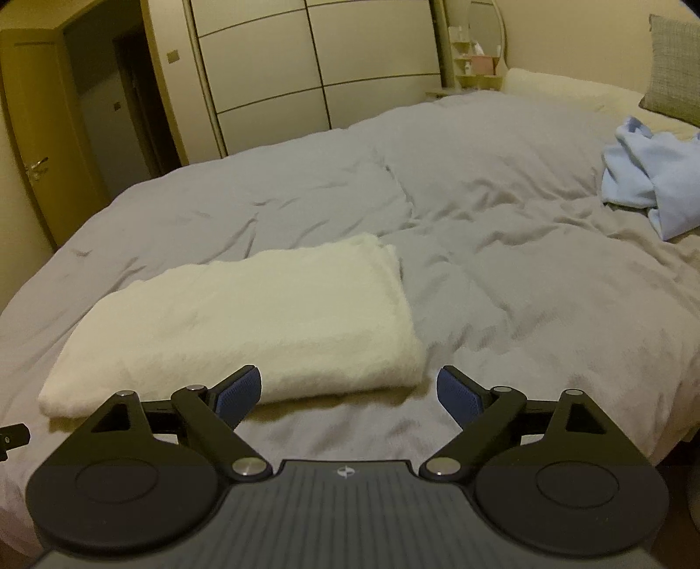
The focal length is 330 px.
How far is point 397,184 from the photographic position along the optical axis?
660 millimetres

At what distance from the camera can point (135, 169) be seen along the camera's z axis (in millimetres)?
2971

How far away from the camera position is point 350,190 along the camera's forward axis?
2.252 ft

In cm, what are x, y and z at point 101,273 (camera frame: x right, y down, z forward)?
(-56.9, -6.3, 58.4)

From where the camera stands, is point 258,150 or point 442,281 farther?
point 258,150

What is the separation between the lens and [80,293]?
0.532 metres

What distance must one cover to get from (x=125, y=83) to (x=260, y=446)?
412.4 cm

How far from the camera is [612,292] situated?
295mm

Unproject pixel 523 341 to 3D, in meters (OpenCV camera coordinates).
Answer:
(0.167, 0.039, 0.282)

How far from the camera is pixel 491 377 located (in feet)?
0.844

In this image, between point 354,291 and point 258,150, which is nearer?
point 354,291

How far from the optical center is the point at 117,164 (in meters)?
2.875

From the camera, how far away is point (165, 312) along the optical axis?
1.140 feet

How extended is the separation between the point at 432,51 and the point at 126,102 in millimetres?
3217

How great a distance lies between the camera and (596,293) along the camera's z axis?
0.994ft

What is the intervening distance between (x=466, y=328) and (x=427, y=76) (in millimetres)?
2501

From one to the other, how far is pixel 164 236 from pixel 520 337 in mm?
750

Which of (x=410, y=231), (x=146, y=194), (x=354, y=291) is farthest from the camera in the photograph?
(x=146, y=194)

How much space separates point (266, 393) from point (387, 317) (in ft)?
0.412

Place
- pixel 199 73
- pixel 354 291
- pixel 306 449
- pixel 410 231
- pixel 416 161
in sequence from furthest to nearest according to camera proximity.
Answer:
pixel 199 73 → pixel 416 161 → pixel 410 231 → pixel 354 291 → pixel 306 449

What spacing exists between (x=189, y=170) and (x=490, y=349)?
1.422 meters

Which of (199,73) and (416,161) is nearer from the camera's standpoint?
(416,161)

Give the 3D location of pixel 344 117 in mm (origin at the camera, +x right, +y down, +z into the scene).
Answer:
(-44, -1372, 2177)
